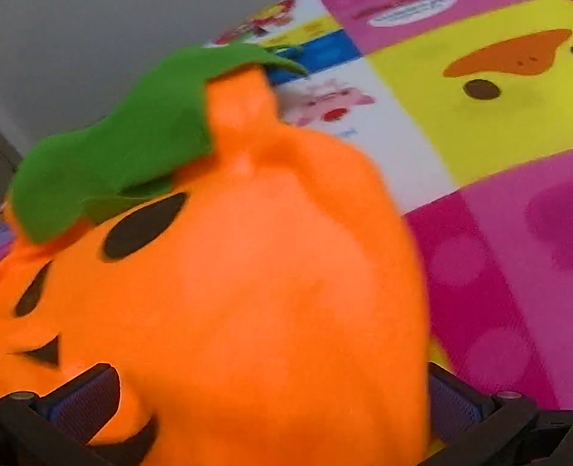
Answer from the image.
Operator: What's the camera's distance to the spot at pixel (490, 8)?
A. 32.0 cm B. 147.1 cm C. 315.2 cm D. 68.6 cm
Robot: A
Operator: Which one is more distant from the lens: the spot at pixel (494, 49) or the spot at pixel (100, 97)?
A. the spot at pixel (494, 49) B. the spot at pixel (100, 97)
Robot: B
Operator: Tell me how far into the scene the spot at pixel (564, 346) sits, measured from the camera.
A. 12.8 cm B. 21.0 cm
Robot: A
Operator: Which one is more in the foreground, the spot at pixel (483, 267) or the spot at pixel (570, 107)?
A. the spot at pixel (570, 107) B. the spot at pixel (483, 267)
Robot: B
Operator: I'd like the distance from the camera to the spot at pixel (12, 456).
A. 3.5 cm B. 7.0 cm C. 14.2 cm D. 1.7 cm
Robot: B
Operator: How far do you reckon the spot at pixel (564, 346) is from the spot at pixel (100, 97)?
A. 127.5 cm B. 601.6 cm C. 1306.7 cm D. 277.0 cm
Robot: A
